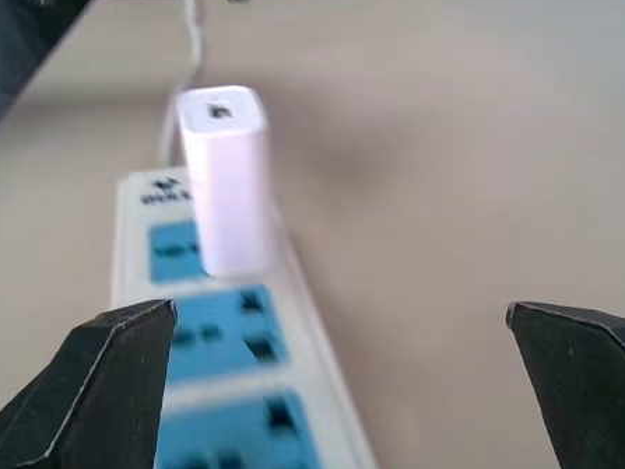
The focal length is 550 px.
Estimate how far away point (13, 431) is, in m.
0.061
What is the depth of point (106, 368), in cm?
7.0
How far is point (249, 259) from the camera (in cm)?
18.7
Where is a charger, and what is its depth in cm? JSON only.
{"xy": [224, 177], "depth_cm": 16.6}
